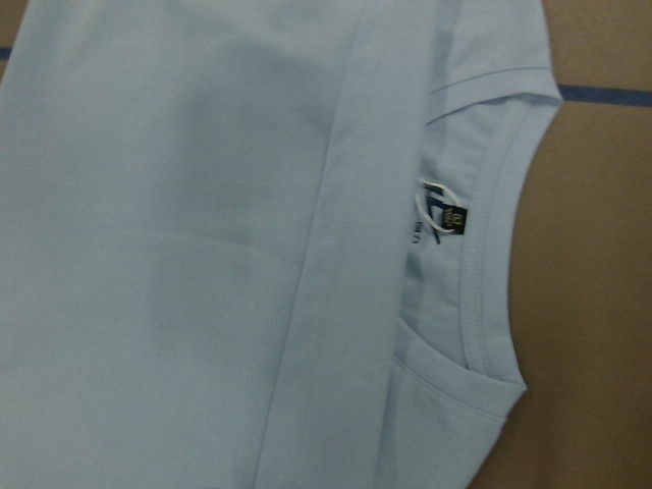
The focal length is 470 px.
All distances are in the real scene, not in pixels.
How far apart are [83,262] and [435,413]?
0.728ft

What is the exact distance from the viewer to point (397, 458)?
0.782 feet

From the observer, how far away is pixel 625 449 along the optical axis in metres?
0.23

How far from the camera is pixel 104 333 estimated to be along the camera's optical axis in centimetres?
27.4

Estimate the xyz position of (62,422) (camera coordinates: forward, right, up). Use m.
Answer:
(0.266, -0.150, -0.101)

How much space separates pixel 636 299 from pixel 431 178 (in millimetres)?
122

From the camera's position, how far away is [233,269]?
0.27m

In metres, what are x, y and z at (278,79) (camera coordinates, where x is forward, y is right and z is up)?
(0.295, -0.031, 0.102)

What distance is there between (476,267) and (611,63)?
0.15m

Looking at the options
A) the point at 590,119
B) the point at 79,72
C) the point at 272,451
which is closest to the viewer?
the point at 272,451

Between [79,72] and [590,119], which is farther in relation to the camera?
[79,72]

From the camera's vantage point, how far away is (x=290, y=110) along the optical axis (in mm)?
289

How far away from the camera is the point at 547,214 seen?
0.26 metres

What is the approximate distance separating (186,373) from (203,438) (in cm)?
3.6

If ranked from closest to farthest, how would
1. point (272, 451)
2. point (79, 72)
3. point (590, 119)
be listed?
point (272, 451), point (590, 119), point (79, 72)

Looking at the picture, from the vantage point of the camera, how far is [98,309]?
278mm

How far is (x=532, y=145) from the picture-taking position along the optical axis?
26.5 cm

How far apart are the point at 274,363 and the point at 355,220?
3.58 inches

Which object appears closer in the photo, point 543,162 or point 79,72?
point 543,162

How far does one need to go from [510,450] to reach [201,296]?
0.18 metres

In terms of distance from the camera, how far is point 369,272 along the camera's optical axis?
0.26 meters

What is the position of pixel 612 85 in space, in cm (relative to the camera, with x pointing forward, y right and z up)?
(26.9, 16.3, 9.0)

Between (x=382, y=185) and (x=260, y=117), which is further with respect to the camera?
(x=260, y=117)
